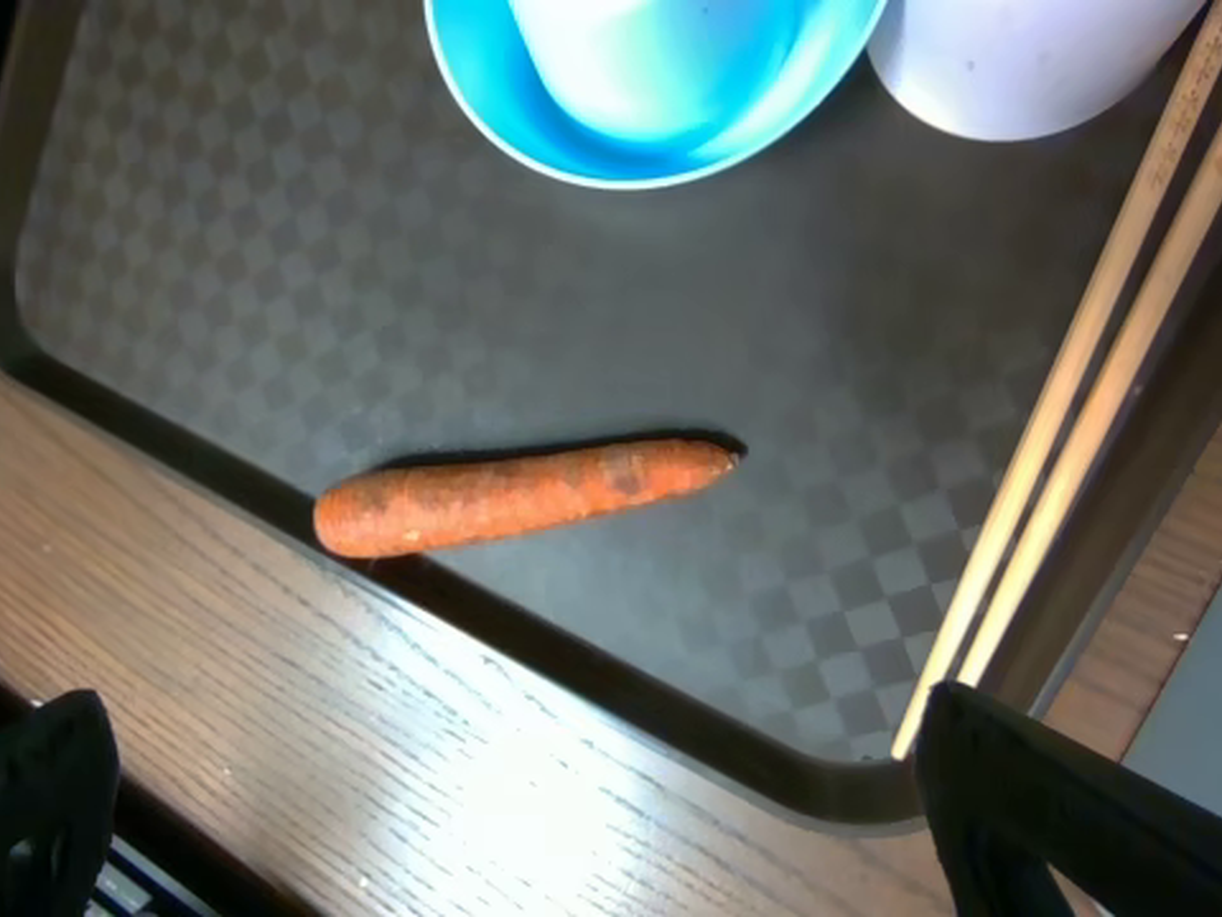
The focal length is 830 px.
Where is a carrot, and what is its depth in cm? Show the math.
Pixel: (398, 510)
Edges: (314, 524), (734, 461)
Size in pixels = √((734 - 314)² + (524 - 461)²) = 425 px
Real size ≈ 13.4 cm
Depth = focal length · real size / size in pixels = 830 · 13.4 / 425 = 26.2 cm
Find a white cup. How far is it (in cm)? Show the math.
Pixel: (653, 64)
Edges: (538, 73), (772, 73)
Size in pixels = 772 - 538 = 234 px
Real size ≈ 6.1 cm
Depth = focal length · real size / size in pixels = 830 · 6.1 / 234 = 21.6 cm
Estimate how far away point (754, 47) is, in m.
0.204
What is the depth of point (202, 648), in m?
0.326
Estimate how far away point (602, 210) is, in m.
0.259
